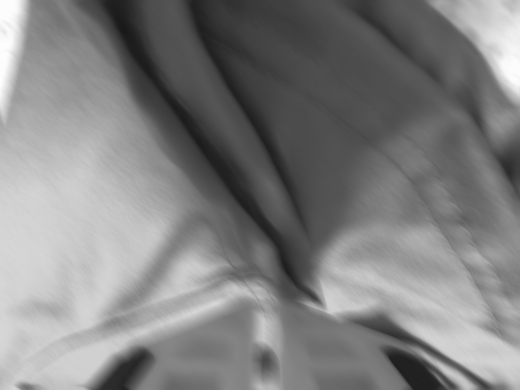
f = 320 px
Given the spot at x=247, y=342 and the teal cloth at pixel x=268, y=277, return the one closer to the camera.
The spot at x=247, y=342
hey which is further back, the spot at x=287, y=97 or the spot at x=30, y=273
The spot at x=30, y=273
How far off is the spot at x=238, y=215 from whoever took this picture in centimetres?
9.9 centimeters
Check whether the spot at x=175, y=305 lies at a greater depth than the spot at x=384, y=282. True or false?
True
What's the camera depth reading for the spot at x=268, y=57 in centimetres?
7.9 centimeters
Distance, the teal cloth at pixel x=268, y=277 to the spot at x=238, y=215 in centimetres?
2.5 centimeters
